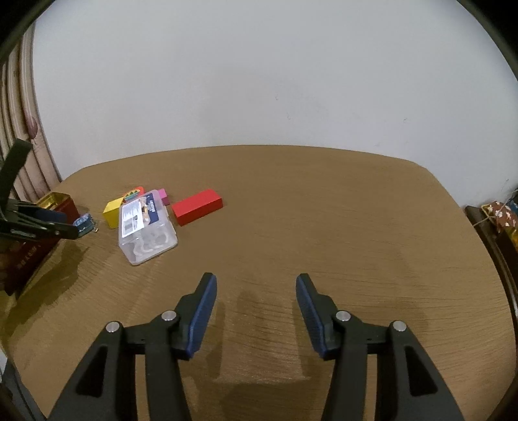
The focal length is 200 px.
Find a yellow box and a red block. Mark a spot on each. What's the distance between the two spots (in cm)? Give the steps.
Yellow box: at (110, 212), depth ≈ 23.5 cm
Red block: at (206, 202), depth ≈ 24.8 cm
Difference in the image plane ≈ 15.0 cm
Depth difference = 24.8 - 23.5 = 1.3 cm
Total distance = sqrt(difference in the image plane^2 + depth difference^2) = sqrt(15.0^2 + 1.3^2) = 15.1 cm
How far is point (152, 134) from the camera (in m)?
0.50
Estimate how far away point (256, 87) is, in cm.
37.3
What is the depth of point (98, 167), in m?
0.55
